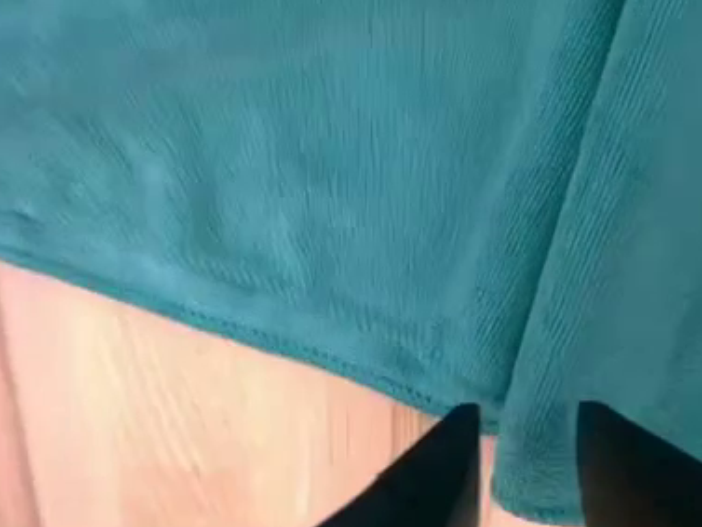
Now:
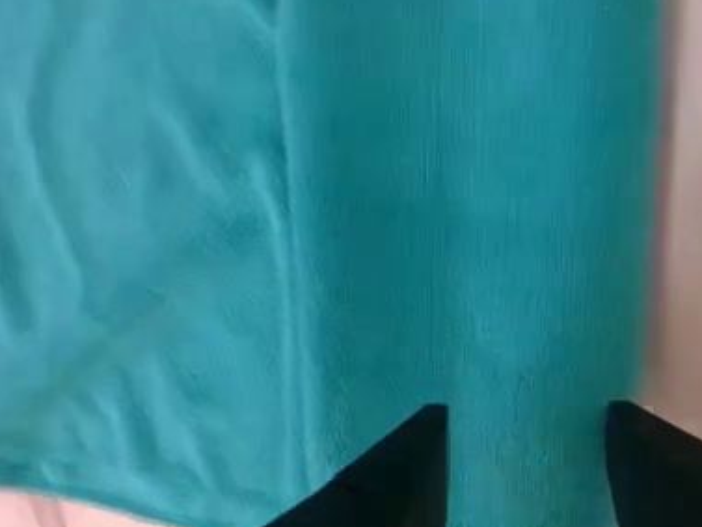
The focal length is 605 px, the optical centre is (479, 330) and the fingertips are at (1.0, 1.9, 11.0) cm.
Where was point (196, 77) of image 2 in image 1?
out of view
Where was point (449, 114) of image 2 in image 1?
out of view
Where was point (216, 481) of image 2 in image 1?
[311, 285]
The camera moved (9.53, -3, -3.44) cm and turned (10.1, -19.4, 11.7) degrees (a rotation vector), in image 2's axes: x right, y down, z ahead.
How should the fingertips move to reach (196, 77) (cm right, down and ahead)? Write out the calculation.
Same point in image 1: out of view, so can't triangulate
Depth ≈ 15.8 cm
Right of the camera = (x - centre x) · depth / focal length = (196 - 479) · 15.8 / 605 = -7.4 cm
Down from the camera = (y - centre y) · depth / focal length = (77 - 330) · 15.8 / 605 = -6.6 cm
Offset = (right, down, depth) - fingertips = (-7.4, -6.6, 15.8) - (1.0, 1.9, 11.0) = (-8.4, -8.5, 4.8) cm
Would the fingertips close on that exact spot? no
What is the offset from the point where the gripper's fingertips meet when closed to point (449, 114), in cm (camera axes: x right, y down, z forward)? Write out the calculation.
Same point in image 1: out of view, so can't triangulate
Depth ≈ 13.1 cm
Right of the camera = (x - centre x) · depth / focal length = (449 - 479) · 13.1 / 605 = -0.6 cm
Down from the camera = (y - centre y) · depth / focal length = (114 - 330) · 13.1 / 605 = -4.7 cm
Offset = (right, down, depth) - fingertips = (-0.6, -4.7, 13.1) - (1.0, 1.9, 11.0) = (-1.6, -6.6, 2.1) cm
Would the fingertips close on that exact spot? no
